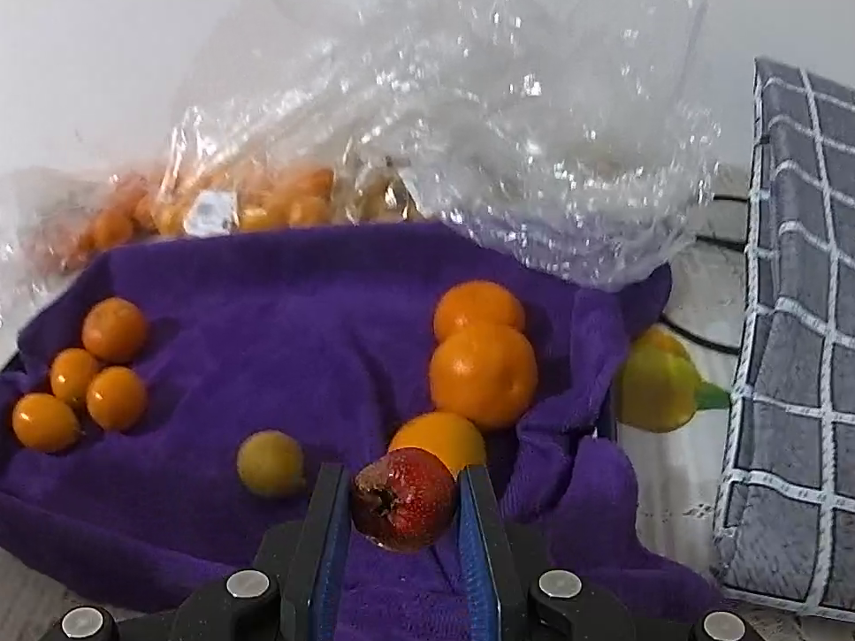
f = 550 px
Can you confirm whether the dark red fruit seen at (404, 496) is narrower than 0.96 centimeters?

no

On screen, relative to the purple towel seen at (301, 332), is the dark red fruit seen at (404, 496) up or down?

down

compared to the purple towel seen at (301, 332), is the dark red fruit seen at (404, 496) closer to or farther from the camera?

closer

